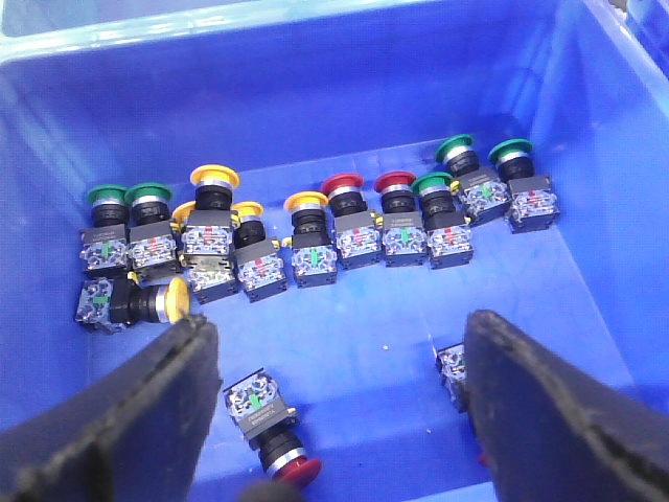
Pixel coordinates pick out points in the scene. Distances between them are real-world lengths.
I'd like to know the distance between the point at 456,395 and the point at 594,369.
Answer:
It comes to 11.3 centimeters.
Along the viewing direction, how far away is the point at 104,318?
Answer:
Depth: 38.3 centimeters.
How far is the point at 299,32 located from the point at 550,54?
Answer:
About 20.1 centimeters, straight-line.
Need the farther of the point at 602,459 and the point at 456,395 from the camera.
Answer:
The farther one is the point at 456,395.
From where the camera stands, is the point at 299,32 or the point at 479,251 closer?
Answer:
That would be the point at 299,32.
